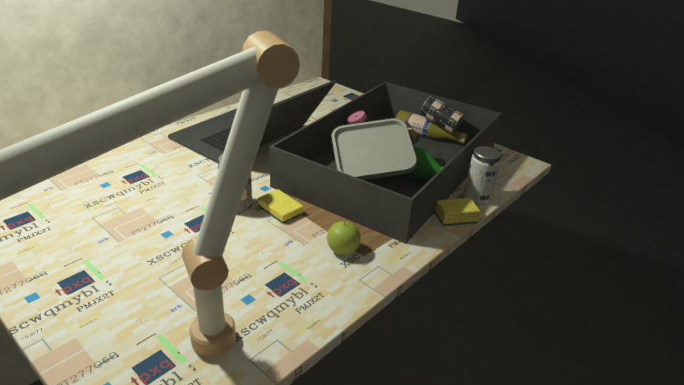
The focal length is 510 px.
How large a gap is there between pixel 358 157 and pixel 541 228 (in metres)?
1.54

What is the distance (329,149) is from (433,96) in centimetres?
36.2

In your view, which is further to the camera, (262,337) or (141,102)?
(262,337)

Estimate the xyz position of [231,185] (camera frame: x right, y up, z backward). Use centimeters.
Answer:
(-16.0, 1.1, -74.0)

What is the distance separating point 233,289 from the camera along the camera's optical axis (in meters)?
1.02

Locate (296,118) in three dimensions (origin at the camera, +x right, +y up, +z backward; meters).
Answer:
(-0.139, 0.224, -1.554)

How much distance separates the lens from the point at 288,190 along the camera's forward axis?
1.31 metres

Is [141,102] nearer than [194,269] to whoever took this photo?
Yes

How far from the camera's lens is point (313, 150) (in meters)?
1.46

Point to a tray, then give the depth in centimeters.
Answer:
(374, 149), 133.4 centimeters

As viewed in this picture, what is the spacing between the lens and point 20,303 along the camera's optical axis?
0.96 meters

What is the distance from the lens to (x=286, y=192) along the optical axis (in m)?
1.32

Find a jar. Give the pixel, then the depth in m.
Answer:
(482,174), 1.282 m

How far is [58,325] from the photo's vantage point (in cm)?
91.7

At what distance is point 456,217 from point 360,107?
0.55 m

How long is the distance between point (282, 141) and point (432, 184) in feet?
1.31

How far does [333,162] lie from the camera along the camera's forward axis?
1.47 meters

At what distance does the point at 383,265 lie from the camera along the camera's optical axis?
3.632 feet

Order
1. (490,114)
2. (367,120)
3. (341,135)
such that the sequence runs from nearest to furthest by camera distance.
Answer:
(341,135) < (490,114) < (367,120)

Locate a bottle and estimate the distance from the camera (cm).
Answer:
(429, 128), 160.3 cm
